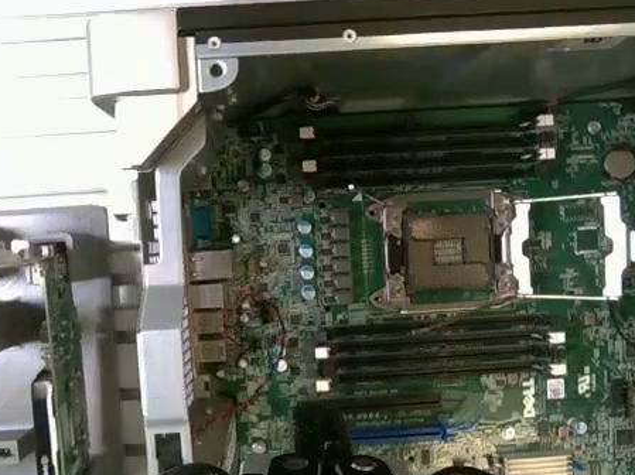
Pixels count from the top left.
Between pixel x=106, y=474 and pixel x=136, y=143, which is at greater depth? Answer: pixel x=106, y=474
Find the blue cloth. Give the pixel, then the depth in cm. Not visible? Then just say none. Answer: none
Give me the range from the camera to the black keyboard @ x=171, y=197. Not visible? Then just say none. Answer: none
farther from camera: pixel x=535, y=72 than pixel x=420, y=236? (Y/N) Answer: N
